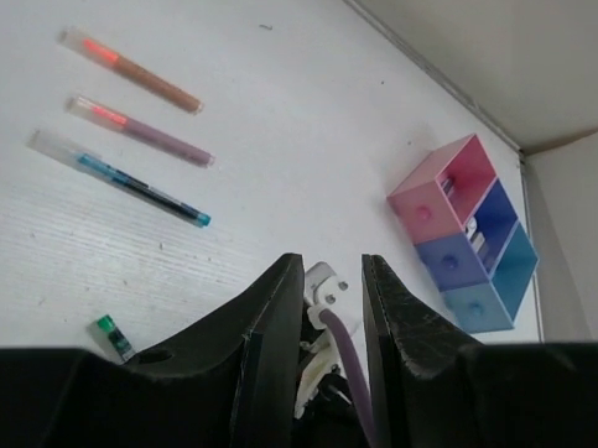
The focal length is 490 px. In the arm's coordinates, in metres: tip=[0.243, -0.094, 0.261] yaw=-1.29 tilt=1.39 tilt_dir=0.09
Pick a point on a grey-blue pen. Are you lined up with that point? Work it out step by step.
Grey-blue pen: pixel (58, 147)
Where the gripper would land, going straight down: (63, 349)
Offset right in the picture ≈ -0.034 m
Offset up in the picture ≈ 0.137 m
Picture right, in the arm's axes = (cos(yaw), sin(yaw)) = (cos(-1.29), sin(-1.29)) = (0.277, -0.961)
Picture up, in the arm's axes = (-sin(yaw), cos(yaw)) = (0.961, 0.277)
Move = offset right × picture right + offset up × picture up = -0.034 × (0.277, -0.961) + 0.137 × (0.961, 0.277) = (0.122, 0.071) m
Goal = tip + move = (0.243, -0.094) + (0.122, 0.071) = (0.365, -0.023) m
Distance to move = √(0.122² + 0.071²) = 0.141 m
Lined up (within 0.02 m)? 0.141 ≥ 0.02, so no
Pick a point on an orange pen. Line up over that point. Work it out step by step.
Orange pen: pixel (78, 41)
Where the gripper would land, going straight down: (63, 349)
Offset right in the picture ≈ -0.042 m (as if seen from straight overhead; perspective puts the point's pixel right of the landing spot)
Offset up in the picture ≈ 0.231 m
Picture right, in the arm's axes = (cos(yaw), sin(yaw)) = (cos(-1.29), sin(-1.29)) = (0.277, -0.961)
Picture up, in the arm's axes = (-sin(yaw), cos(yaw)) = (0.961, 0.277)
Move = offset right × picture right + offset up × picture up = -0.042 × (0.277, -0.961) + 0.231 × (0.961, 0.277) = (0.210, 0.104) m
Goal = tip + move = (0.243, -0.094) + (0.210, 0.104) = (0.453, 0.010) m
Distance to move = √(0.210² + 0.104²) = 0.234 m
Already lined up (within 0.02 m)? 0.234 ≥ 0.02, so no
